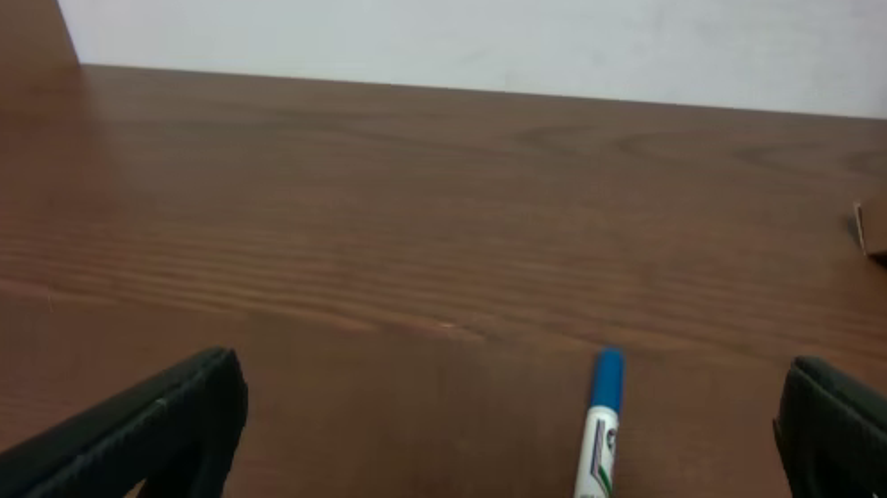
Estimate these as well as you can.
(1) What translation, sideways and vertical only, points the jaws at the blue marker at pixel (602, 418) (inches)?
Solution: 1.7 in to the right, 5.7 in down
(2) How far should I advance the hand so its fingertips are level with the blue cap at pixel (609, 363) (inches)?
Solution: 6.3 in
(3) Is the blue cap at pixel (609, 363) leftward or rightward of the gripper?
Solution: Right
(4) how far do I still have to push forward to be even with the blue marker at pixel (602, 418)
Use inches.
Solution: 4.8 in
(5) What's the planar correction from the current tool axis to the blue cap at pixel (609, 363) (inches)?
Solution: 2.1 in to the right, 5.9 in down
